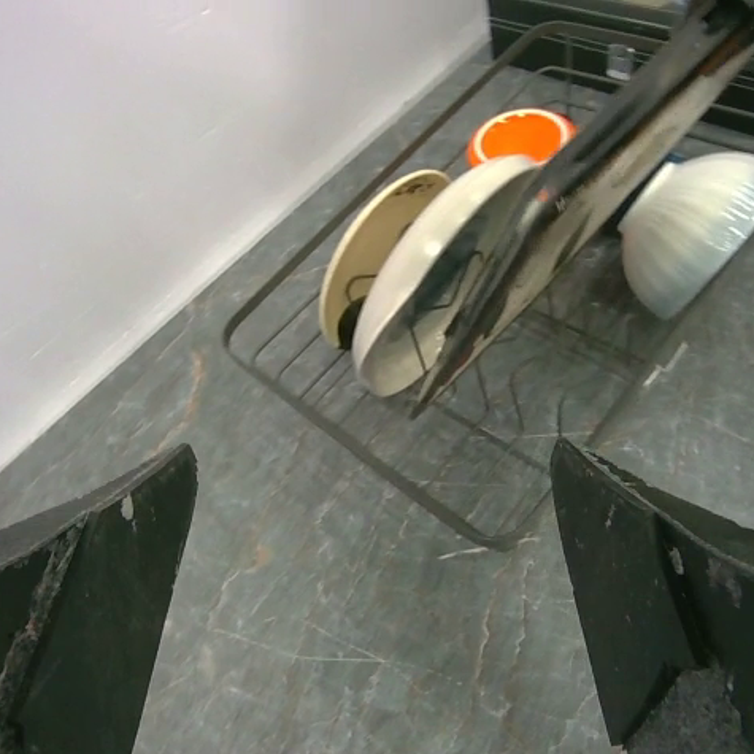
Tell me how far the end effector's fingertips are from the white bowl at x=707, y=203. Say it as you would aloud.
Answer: thirty-three centimetres
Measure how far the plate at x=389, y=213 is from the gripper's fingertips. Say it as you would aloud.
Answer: thirty-two centimetres
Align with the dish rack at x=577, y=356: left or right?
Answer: right
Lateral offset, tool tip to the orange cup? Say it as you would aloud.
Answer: twelve centimetres right
